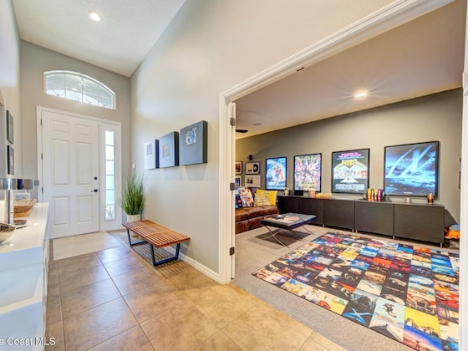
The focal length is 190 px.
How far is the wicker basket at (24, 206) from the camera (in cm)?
177.3
